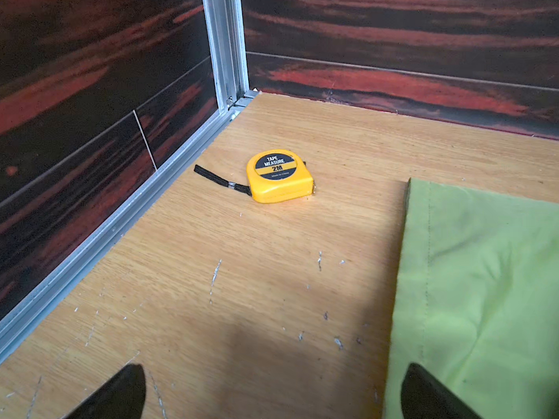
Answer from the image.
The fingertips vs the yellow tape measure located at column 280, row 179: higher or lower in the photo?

In the photo, the fingertips appear lower than the yellow tape measure located at column 280, row 179.

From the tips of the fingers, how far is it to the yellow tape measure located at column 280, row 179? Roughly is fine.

Looks like 7 inches.

